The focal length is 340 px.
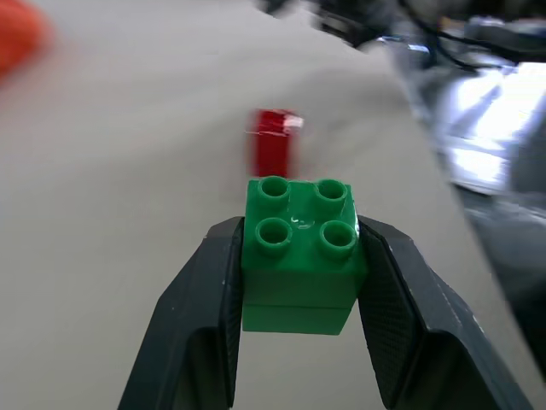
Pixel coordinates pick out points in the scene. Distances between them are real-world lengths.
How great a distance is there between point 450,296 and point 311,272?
2.9 centimetres

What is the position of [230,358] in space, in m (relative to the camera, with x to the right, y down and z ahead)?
(-0.008, 0.029, 0.063)

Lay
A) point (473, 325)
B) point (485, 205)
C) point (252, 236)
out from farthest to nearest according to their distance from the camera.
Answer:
1. point (485, 205)
2. point (252, 236)
3. point (473, 325)

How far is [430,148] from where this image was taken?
276mm

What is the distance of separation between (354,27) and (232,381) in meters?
0.30

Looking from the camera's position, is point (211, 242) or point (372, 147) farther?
point (372, 147)

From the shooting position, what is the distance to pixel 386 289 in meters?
0.07

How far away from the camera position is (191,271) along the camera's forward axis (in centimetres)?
6.8

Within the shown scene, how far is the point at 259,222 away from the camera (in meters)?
0.08

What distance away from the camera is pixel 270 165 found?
0.23 meters

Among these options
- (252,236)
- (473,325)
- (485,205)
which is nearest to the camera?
(473,325)

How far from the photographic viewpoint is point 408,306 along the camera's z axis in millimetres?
61

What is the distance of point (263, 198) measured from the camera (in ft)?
0.28

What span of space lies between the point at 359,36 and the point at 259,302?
0.28 m

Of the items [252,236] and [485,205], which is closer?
[252,236]

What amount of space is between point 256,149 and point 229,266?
0.17m

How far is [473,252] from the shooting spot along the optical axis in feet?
0.64

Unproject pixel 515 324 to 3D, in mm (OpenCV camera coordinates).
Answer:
(118, 58, 162)

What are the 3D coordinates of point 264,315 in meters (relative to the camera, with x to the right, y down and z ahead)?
(-0.002, 0.030, 0.091)

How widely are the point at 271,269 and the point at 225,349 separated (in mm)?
22

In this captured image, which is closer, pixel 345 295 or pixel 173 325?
pixel 173 325

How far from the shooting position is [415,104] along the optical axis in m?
0.33
